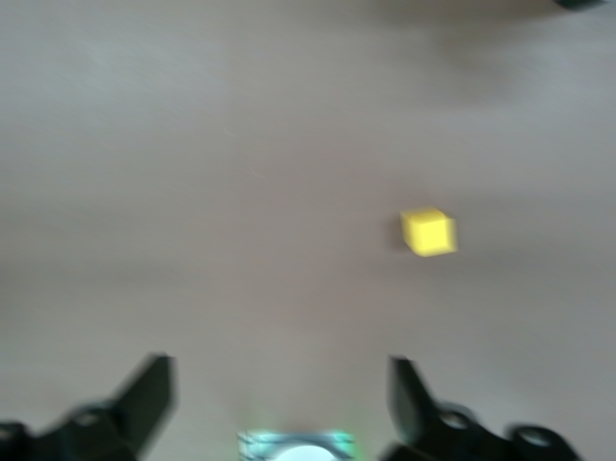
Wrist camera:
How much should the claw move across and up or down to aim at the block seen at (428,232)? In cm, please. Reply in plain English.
17.5 cm to the right and 1.8 cm up to line up with the block seen at (428,232).

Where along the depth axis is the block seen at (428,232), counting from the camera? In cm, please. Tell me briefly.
That's 50.7 cm.

